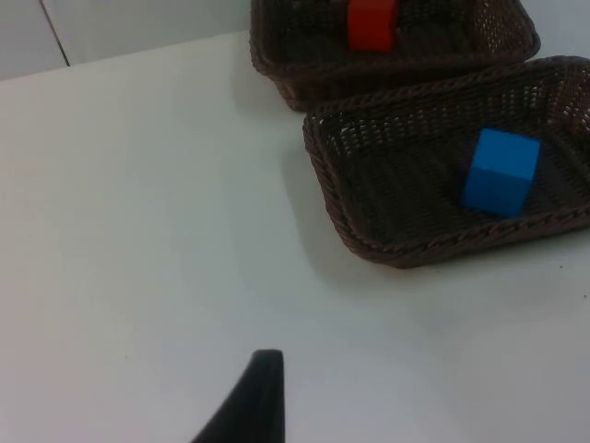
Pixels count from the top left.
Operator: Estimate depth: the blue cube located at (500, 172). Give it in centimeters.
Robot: about 46.4 cm
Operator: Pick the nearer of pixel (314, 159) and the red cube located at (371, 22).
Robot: pixel (314, 159)
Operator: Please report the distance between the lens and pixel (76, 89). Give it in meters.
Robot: about 0.680 m
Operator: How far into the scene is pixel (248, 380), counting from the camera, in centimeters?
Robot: about 10.2 cm
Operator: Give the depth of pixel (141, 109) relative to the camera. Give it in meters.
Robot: about 0.649 m
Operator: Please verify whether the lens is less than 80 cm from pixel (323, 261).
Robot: yes
